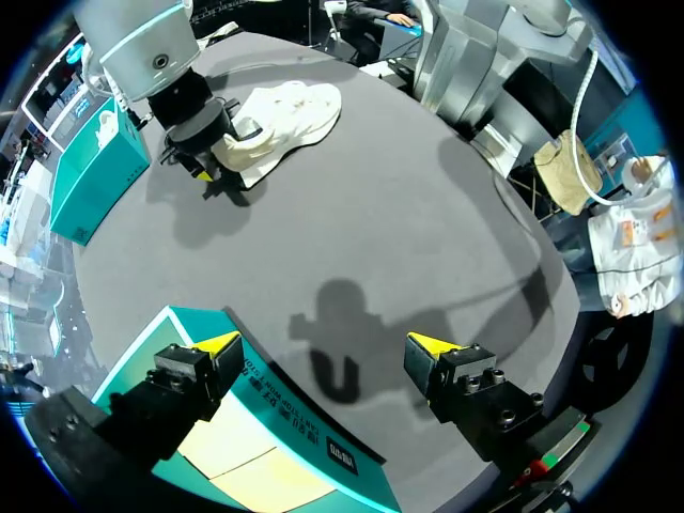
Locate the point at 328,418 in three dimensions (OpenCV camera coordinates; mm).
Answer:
(-10, 243, 275)

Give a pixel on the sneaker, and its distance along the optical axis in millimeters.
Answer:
(284,118), 306 millimeters

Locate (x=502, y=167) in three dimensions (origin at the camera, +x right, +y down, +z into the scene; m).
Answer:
(0.687, -0.363, 0.685)

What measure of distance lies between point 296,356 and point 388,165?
35.9cm

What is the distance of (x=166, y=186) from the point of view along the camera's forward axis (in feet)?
1.178

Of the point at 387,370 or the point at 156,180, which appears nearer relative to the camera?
the point at 387,370

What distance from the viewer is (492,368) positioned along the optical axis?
6.5cm

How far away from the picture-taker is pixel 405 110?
435mm

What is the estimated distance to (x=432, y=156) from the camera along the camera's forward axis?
0.401 metres

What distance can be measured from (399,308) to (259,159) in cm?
32.3

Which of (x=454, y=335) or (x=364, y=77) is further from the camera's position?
(x=364, y=77)

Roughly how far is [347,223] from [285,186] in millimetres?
124

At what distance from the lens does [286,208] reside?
1.167ft

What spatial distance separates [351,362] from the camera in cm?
30.0

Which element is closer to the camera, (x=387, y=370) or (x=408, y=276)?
(x=387, y=370)

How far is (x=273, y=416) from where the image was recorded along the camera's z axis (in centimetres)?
18.0

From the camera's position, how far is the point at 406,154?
15.66 inches

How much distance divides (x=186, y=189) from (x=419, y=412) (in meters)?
0.575
